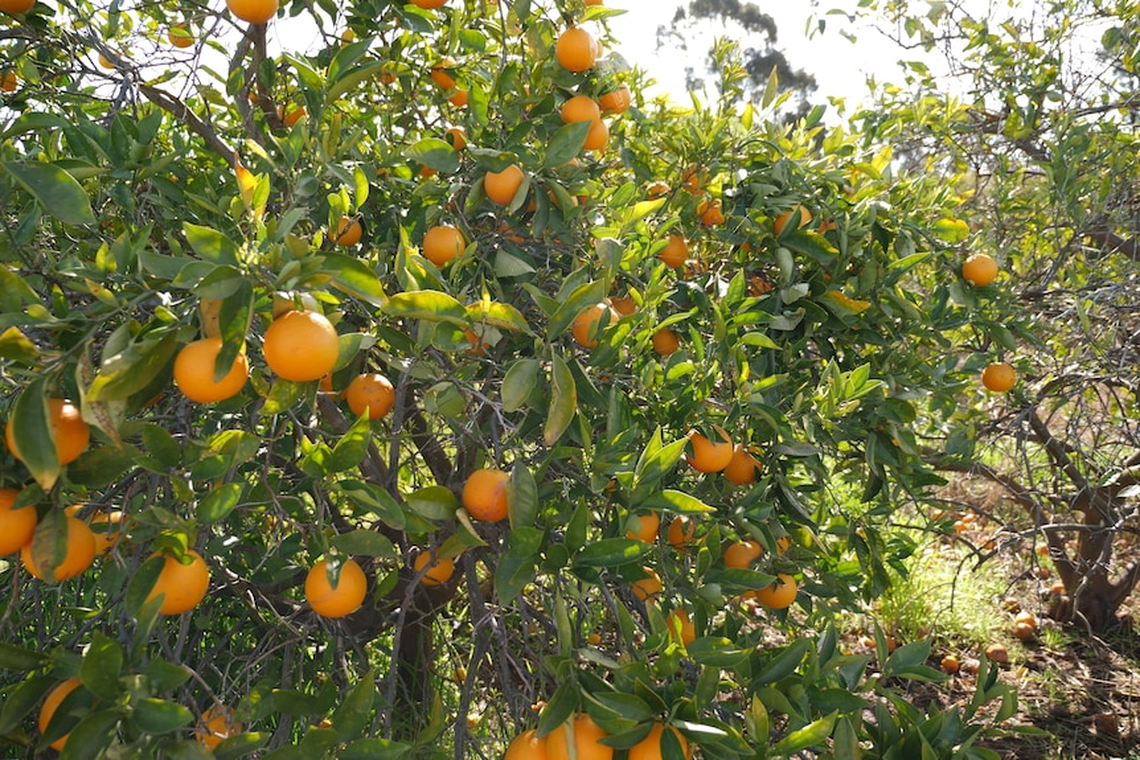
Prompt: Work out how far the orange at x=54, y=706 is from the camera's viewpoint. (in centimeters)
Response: About 99.1 centimeters.

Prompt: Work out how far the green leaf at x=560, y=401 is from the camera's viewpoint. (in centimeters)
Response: About 106.9 centimeters.

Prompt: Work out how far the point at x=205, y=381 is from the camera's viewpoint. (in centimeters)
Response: About 91.4 centimeters.

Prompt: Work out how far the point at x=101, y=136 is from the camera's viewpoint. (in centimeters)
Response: About 130.7 centimeters.

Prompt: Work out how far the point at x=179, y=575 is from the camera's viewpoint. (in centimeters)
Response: About 100.8 centimeters.

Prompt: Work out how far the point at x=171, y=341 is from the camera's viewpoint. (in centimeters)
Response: About 94.7 centimeters.

